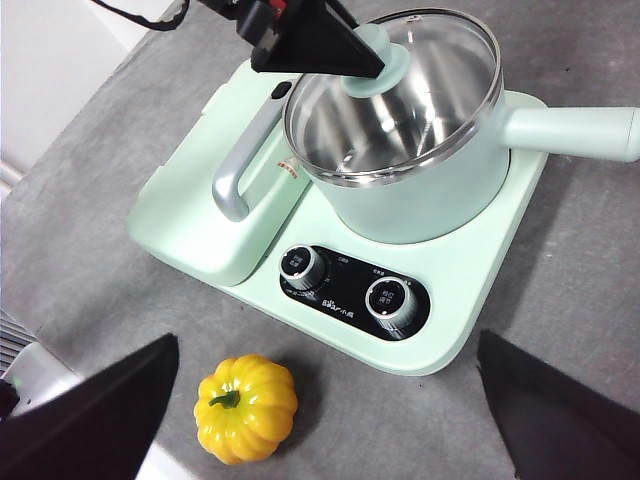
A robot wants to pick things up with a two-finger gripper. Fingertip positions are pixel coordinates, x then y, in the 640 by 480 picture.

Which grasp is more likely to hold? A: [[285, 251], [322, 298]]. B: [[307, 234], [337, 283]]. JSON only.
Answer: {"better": "A", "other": "slips"}

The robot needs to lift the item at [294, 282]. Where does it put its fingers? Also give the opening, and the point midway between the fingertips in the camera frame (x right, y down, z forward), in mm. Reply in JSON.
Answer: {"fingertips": [[295, 233], [317, 313]], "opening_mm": 83, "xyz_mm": [-18, 27, 372]}

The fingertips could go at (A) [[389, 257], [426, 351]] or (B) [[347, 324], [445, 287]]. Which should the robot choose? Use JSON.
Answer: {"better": "B", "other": "blocked"}

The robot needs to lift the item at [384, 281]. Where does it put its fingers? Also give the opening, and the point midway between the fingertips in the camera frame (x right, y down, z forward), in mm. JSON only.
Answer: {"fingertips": [[353, 320], [438, 290]], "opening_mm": 65, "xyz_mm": [48, 48, 324]}

